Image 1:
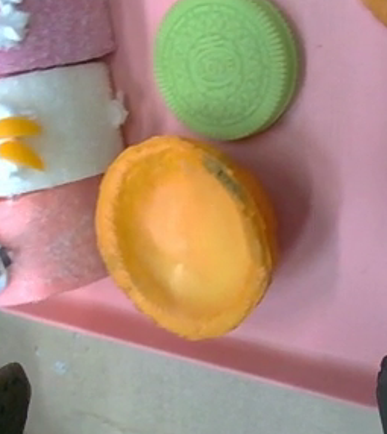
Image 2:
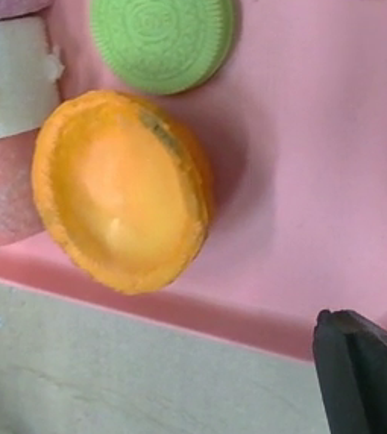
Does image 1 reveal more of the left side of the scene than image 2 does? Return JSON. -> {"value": "yes"}
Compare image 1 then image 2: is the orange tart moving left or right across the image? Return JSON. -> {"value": "left"}
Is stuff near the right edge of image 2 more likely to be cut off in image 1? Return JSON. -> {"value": "yes"}
